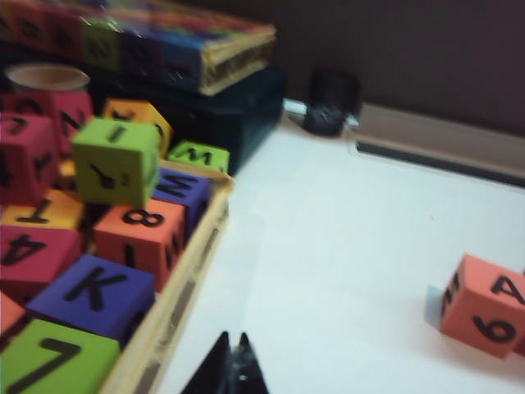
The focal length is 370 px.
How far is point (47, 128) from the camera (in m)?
0.29
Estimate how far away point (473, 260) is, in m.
0.32
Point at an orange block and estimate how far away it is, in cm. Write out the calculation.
Position in the image: (484, 301)
Opposite edges: (471, 345), (503, 267)
Apparent span = sqrt((503 - 471)^2 + (345 - 267)^2) = 84 px
Actual span: about 7.0 cm
Distance = focal length * actual span / apparent span = 370 * 7.0 / 84 = 30.8 cm
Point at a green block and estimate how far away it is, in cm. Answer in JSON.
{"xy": [116, 152], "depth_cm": 27.5}
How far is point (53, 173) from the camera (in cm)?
30.6
